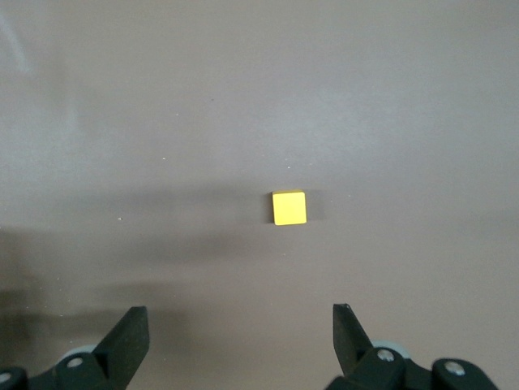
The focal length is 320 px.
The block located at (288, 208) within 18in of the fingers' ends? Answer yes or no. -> Yes
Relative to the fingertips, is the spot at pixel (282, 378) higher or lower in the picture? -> Lower
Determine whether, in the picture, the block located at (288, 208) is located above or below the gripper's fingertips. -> Above
